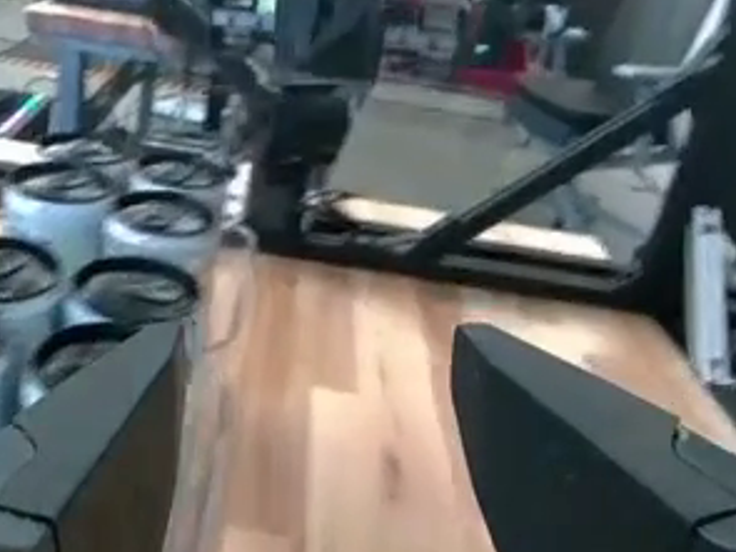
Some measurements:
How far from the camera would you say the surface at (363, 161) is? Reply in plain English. It's roughly 136.7 inches from the lens.
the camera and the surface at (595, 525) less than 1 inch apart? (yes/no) no
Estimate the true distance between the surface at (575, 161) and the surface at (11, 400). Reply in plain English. Somewhere around 21.6 inches.
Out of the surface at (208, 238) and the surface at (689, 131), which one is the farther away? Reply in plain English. Looks like the surface at (689, 131).
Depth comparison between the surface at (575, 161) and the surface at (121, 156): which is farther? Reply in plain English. The surface at (575, 161), it's more distant.
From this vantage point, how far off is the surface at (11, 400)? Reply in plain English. Depth: 10.7 inches.
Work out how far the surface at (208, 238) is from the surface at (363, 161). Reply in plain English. Around 122.9 inches, point to point.
